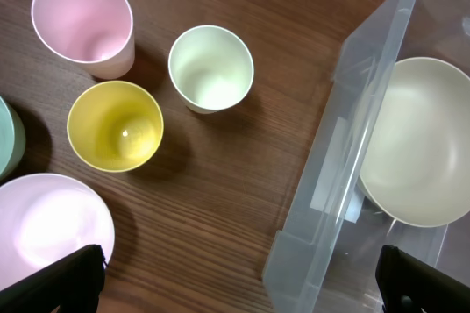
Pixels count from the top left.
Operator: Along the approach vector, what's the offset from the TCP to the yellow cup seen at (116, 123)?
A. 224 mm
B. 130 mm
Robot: A.
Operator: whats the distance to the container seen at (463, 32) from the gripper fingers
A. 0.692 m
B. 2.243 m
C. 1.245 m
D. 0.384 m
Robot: D.
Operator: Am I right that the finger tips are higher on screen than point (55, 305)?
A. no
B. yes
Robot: B.
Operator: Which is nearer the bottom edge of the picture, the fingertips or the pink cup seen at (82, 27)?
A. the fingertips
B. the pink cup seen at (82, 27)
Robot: A.
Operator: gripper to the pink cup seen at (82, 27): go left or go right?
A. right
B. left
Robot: B.
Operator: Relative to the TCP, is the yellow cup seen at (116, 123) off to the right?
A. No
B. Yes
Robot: A.
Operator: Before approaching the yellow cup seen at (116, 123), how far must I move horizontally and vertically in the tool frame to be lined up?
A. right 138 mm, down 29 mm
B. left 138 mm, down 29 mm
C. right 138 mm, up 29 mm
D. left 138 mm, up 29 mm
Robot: B.
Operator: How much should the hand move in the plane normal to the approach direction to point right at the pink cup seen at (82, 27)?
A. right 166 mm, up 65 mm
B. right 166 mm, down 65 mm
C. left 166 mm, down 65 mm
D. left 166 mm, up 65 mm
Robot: D.
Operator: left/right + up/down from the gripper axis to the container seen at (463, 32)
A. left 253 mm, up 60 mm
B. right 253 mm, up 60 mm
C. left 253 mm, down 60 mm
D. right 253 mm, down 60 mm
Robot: B.
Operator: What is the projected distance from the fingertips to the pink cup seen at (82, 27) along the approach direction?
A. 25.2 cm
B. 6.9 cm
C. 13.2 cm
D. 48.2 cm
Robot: A.
